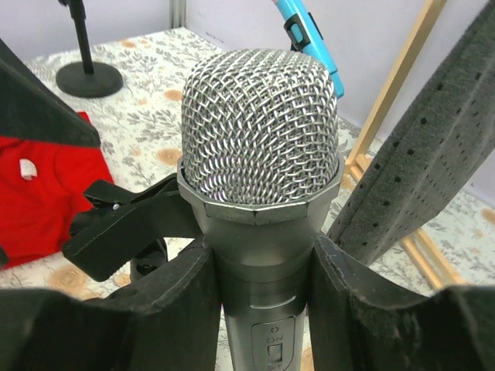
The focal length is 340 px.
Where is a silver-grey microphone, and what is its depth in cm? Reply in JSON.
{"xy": [261, 164], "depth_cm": 8.5}
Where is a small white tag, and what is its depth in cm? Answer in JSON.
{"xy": [27, 166], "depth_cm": 42.8}
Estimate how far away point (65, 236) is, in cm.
37.9
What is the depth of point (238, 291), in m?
0.113
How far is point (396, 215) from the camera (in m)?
0.258
